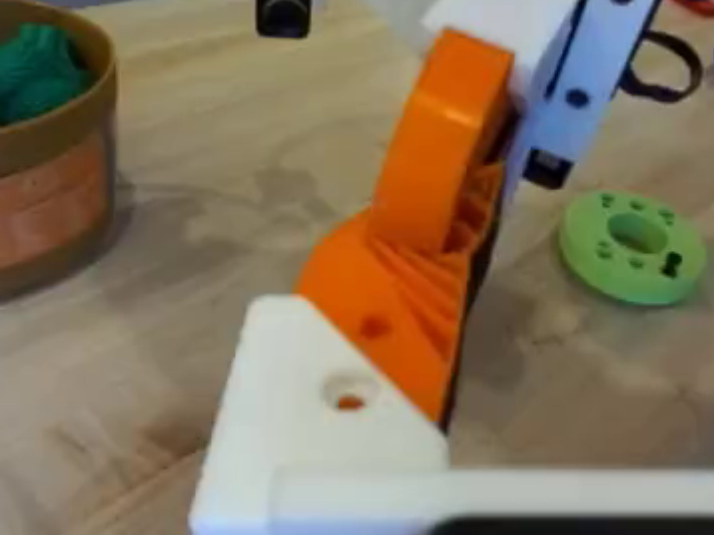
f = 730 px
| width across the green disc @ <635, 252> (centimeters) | 8.4 |
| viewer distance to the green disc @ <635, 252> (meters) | 0.425 |
